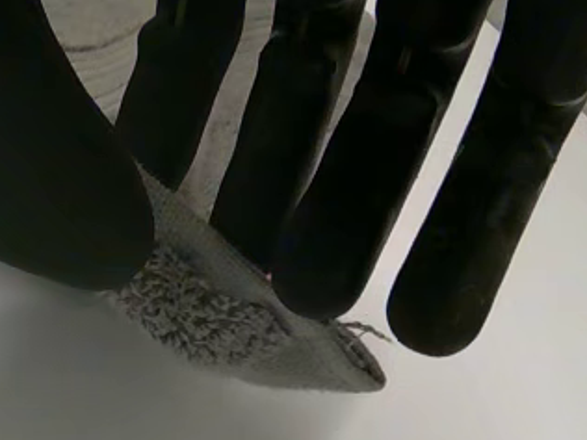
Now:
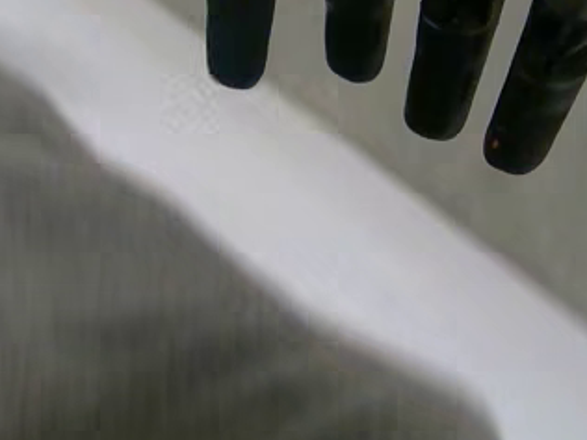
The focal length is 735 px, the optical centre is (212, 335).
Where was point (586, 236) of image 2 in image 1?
out of view
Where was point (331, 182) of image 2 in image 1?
out of view
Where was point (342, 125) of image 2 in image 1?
out of view
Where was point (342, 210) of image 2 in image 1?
out of view
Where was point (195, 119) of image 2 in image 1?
out of view
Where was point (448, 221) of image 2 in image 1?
out of view
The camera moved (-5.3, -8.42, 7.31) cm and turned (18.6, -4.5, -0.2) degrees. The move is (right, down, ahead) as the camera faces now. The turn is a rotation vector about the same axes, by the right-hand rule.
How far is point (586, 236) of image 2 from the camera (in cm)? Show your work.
In image 1: out of view, so can't triangulate
Depth ≈ 59.1 cm
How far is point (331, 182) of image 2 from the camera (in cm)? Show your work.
In image 1: out of view, so can't triangulate
Depth ≈ 58.4 cm
